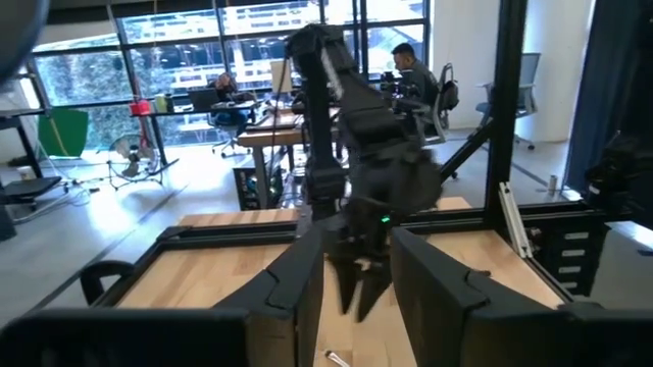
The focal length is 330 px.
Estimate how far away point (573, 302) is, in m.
0.48
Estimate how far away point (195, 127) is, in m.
4.19
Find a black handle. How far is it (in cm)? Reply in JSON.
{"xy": [109, 268], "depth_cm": 62.0}
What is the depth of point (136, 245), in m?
2.53
